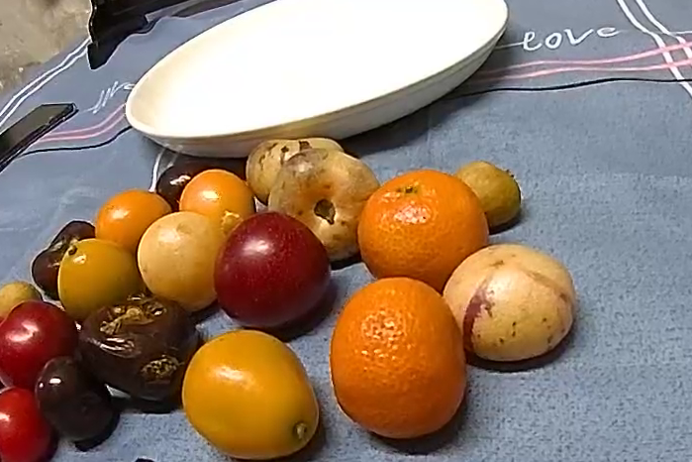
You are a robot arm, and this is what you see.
Question: Can I get the width of the orange-yellow fruit at (398, 363)? Round it. Tell me briefly.
Answer: Around 4 cm across.

Question: dist the white oval plate at (343, 59) to the pale speckled fruit at (508, 296)? Round it. Answer in a sentence.
Answer: I get 29 cm.

